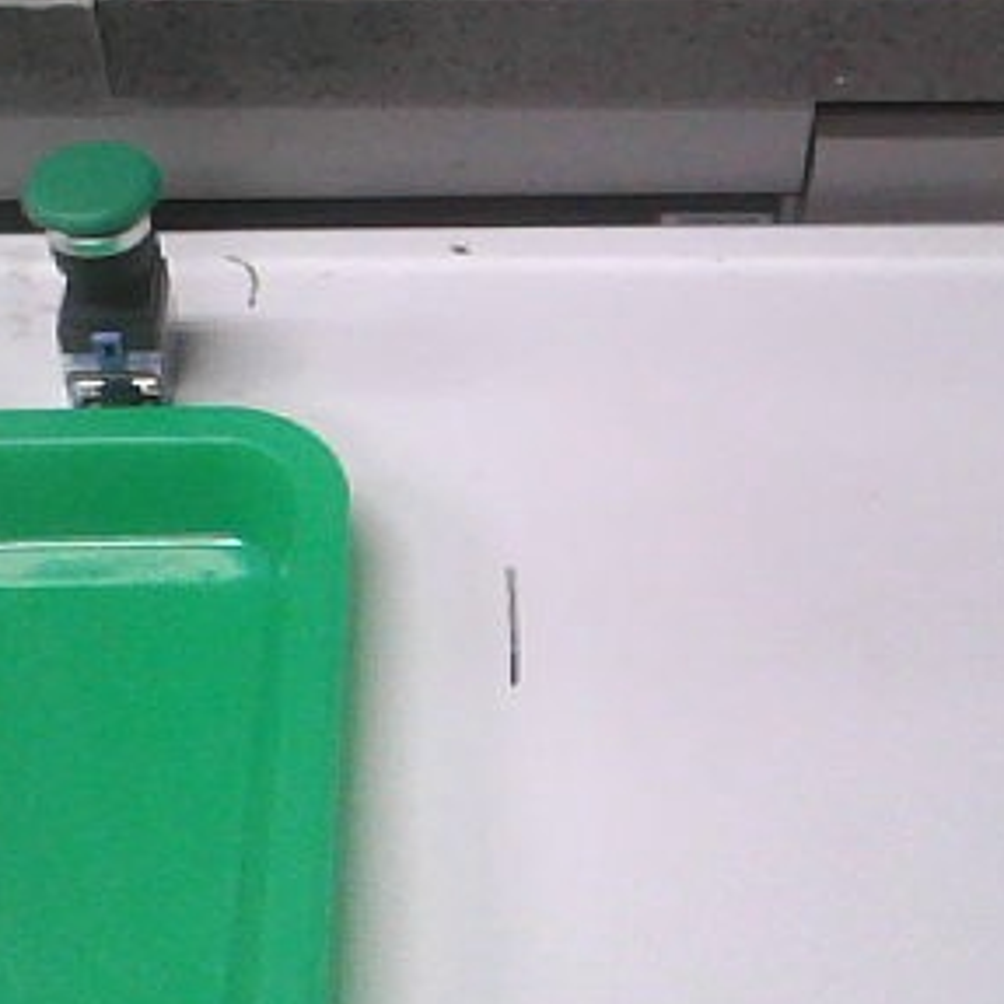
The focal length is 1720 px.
how wide would u say the green button is
Round it. Say it as you would aloud.
Answer:
four centimetres
What is the distance between the camera and the green button? Round it. Say it as you would aloud.
Answer:
forty-eight centimetres
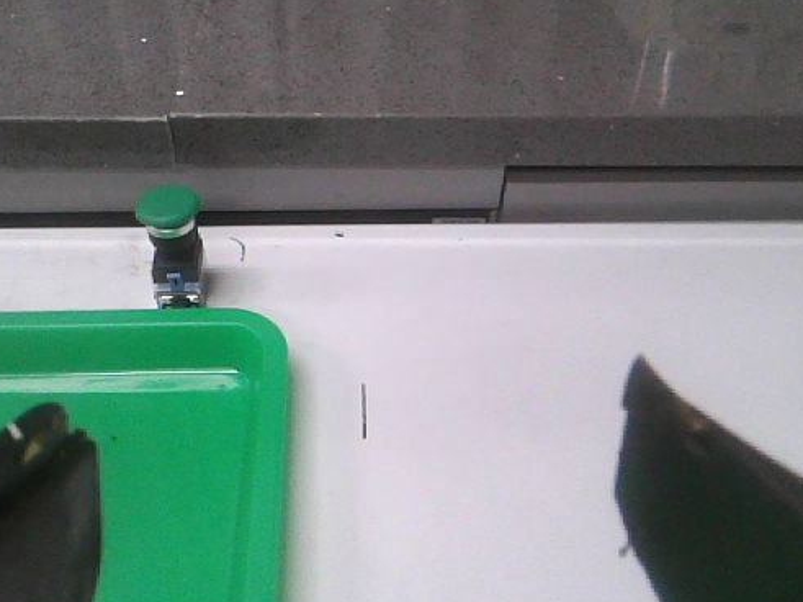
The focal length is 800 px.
What is the distance between the camera and the green button? Round it. Say it as you would aloud.
Answer:
forty-eight centimetres
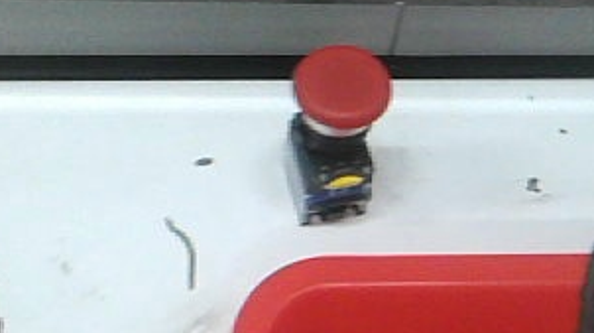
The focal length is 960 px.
What is the distance between the camera and the red button? Round it. Say it as you would aloud.
Answer:
thirty-six centimetres
